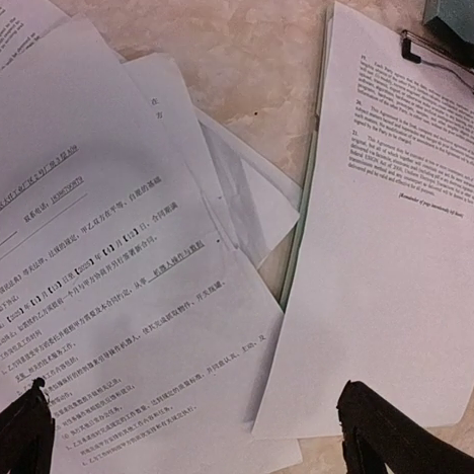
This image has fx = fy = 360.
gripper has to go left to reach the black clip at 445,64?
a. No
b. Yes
a.
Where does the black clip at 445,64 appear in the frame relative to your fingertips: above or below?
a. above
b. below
a.
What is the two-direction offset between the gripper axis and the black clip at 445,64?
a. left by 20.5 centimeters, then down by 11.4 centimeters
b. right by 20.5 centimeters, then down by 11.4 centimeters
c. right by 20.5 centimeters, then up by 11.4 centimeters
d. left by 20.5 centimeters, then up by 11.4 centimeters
c.
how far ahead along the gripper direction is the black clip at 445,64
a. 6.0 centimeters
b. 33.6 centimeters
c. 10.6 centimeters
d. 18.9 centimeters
d.
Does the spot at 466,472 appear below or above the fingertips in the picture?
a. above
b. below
b.
